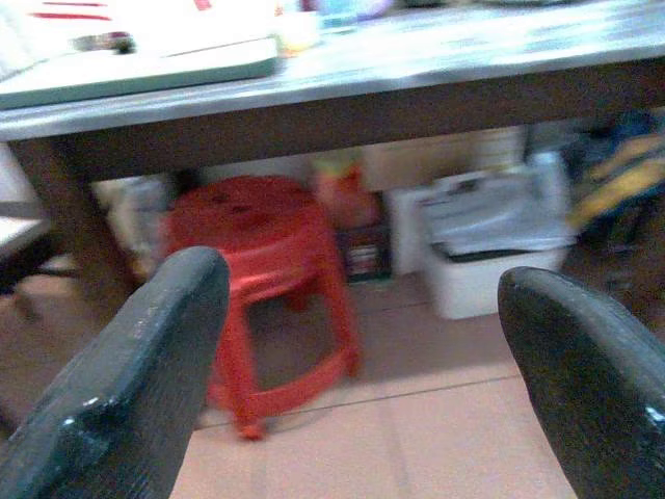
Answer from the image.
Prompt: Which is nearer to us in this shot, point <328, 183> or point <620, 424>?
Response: point <620, 424>

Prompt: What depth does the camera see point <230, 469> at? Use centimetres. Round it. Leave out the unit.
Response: 85

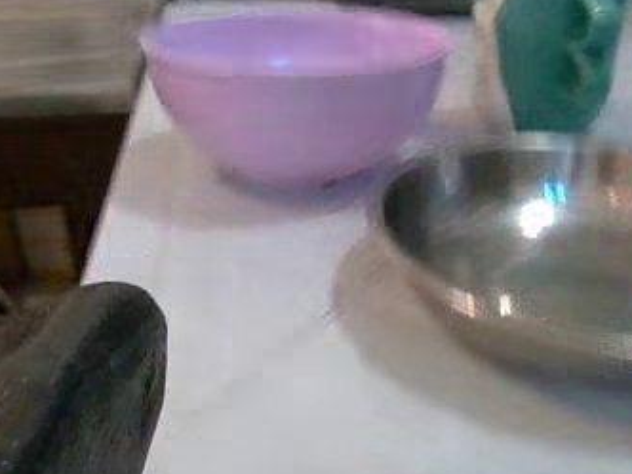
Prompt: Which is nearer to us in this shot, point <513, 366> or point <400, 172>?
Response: point <513, 366>

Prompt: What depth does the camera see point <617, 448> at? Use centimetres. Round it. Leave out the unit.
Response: 20

